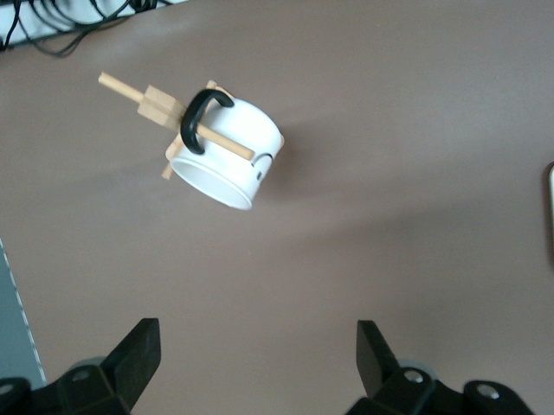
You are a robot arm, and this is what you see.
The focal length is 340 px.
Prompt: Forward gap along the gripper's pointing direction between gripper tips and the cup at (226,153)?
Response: It's 0.163m.

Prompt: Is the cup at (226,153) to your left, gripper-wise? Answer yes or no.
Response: Yes.

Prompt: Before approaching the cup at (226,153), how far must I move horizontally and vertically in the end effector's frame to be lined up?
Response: Move the gripper 0.041m left and 0.103m up.

